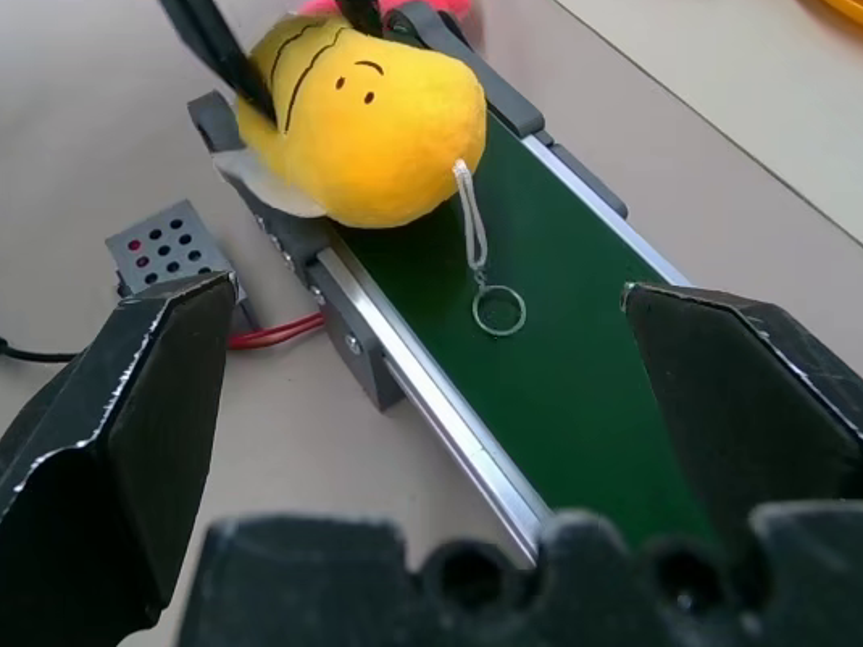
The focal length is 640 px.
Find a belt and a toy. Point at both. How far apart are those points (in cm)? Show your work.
Belt: at (555, 357), depth ≈ 19.4 cm
Toy: at (370, 129), depth ≈ 17.4 cm
Difference across the image ≈ 8.5 cm
Depth difference = 19.4 - 17.4 = 2.0 cm
Total distance = √(difference across the image² + depth difference²) = √(8.5² + 2.0²) = 8.7 cm
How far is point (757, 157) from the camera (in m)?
0.314
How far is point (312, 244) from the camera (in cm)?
21.7
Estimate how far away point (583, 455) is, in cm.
17.9
